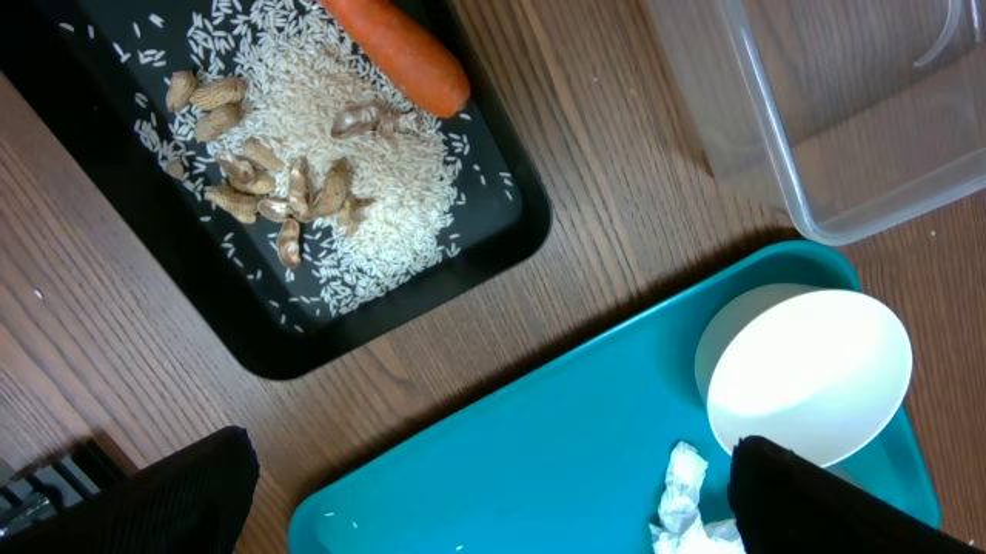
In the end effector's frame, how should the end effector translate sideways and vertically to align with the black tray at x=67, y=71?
Left: 210 mm, up: 56 mm.
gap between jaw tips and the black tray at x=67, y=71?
290 mm.
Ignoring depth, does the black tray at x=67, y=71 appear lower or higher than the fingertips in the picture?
Higher.
